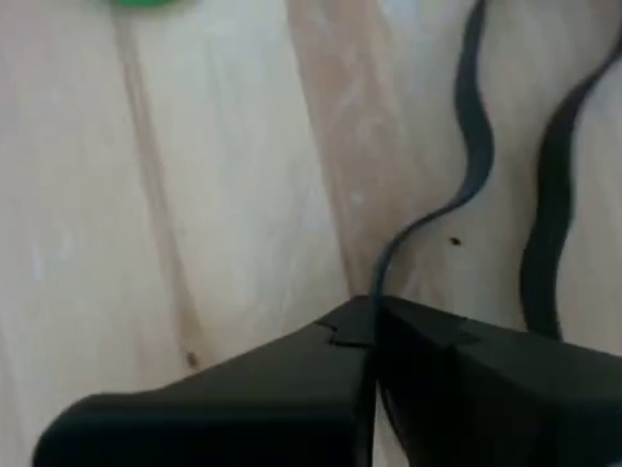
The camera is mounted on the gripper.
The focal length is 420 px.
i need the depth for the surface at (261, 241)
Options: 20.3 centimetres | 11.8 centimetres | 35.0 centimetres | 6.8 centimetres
11.8 centimetres
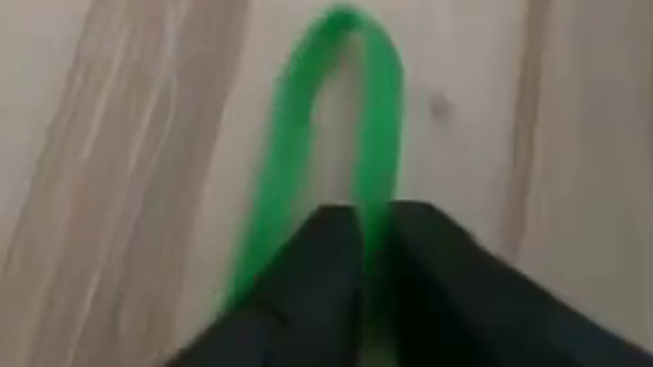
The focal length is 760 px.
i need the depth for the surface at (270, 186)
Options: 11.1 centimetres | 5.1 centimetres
11.1 centimetres
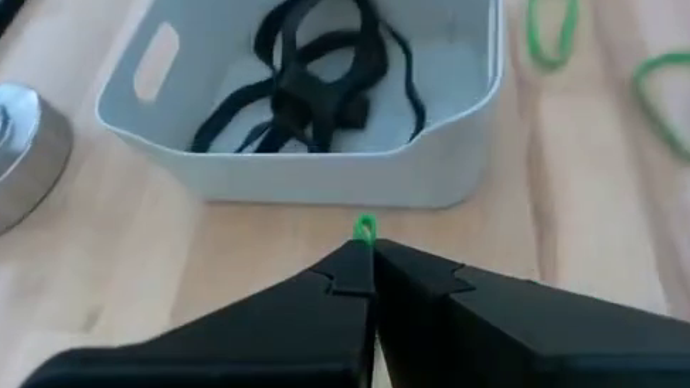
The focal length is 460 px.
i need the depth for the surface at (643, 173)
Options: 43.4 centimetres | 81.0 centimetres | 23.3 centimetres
23.3 centimetres
